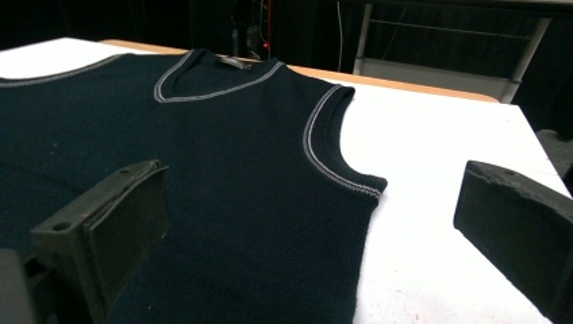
(1) What's the distance from my viewpoint to the spot at pixel column 326, row 84? Roughly is fine.
Solution: 38 cm.
(2) What's the camera's distance to the spot at pixel column 42, row 31? Roughly is fine.
Solution: 117 cm.
(3) Let me check the distance from the spot at pixel column 137, row 178 to the spot at pixel column 330, row 219. Roughly is fine.
Solution: 14 cm.
(4) In terms of distance from the camera, does the spot at pixel column 473, row 77 exceed the spot at pixel column 330, row 219?
Solution: Yes.
(5) Give the depth of the spot at pixel column 137, row 178 relative to the camera. Roughly is fine.
Solution: 8 cm.
(6) Camera-to-spot at pixel column 80, row 159 range? Roughly is fine.
Solution: 23 cm.
(7) How far back from the lens is the spot at pixel column 125, row 173? Roughly is fine.
Solution: 8 cm.
